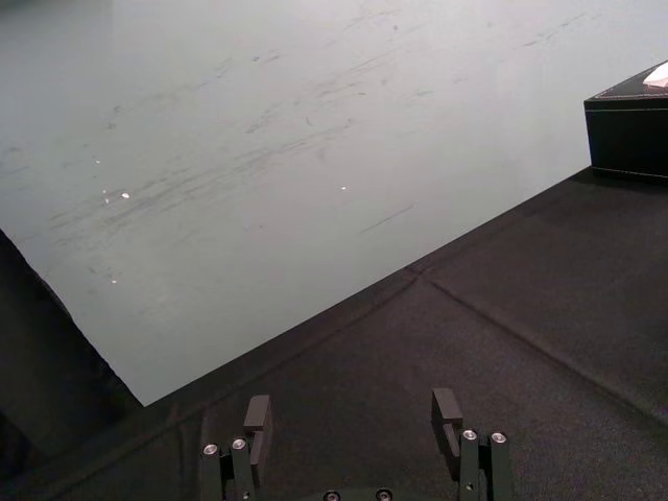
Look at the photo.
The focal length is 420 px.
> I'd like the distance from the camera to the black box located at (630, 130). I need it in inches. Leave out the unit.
18.3
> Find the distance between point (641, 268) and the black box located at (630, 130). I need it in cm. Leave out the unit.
19.4
